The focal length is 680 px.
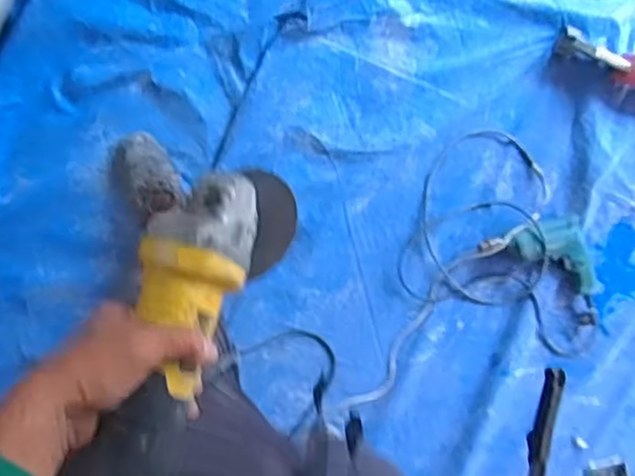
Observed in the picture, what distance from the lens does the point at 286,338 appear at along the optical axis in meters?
1.43

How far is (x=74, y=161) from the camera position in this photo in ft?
4.32

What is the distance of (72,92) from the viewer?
51.90 inches

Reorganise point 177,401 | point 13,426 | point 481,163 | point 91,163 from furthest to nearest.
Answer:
point 481,163 → point 91,163 → point 177,401 → point 13,426

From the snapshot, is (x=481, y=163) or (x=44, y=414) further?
(x=481, y=163)

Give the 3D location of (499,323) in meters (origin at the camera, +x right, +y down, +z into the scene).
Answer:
(0.383, 0.182, 1.507)

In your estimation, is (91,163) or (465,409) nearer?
(91,163)

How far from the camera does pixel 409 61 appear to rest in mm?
1425

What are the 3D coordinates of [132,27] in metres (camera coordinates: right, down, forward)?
(-0.376, -0.428, 1.326)

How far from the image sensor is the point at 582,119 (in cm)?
150.7

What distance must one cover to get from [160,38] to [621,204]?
3.426 ft

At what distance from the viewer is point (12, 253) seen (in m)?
1.33

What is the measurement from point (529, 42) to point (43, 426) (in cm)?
131.8

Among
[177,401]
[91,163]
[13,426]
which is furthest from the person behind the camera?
[91,163]

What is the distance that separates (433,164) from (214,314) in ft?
3.35

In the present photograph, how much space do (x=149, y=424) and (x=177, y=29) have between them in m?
1.05

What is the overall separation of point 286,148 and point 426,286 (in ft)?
1.38

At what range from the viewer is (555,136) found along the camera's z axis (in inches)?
59.02

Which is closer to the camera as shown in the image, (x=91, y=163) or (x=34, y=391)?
(x=34, y=391)

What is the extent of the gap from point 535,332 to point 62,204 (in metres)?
1.04

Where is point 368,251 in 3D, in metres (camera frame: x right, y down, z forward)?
(0.103, 0.028, 1.451)

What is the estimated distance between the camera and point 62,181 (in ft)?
4.33

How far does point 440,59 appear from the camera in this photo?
4.728 feet
